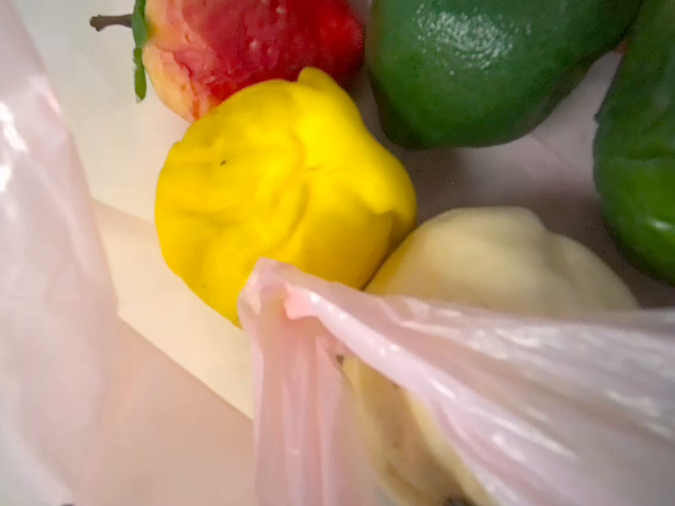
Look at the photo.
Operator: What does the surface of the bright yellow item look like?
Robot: It is smooth with soft folds and dents, plus a few tiny dark specks.
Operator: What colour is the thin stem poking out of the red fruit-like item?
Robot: Dark brown.
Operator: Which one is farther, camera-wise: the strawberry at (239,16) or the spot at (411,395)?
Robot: the strawberry at (239,16)
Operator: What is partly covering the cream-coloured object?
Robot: A piece of pale pink plastic is draped over part of it.
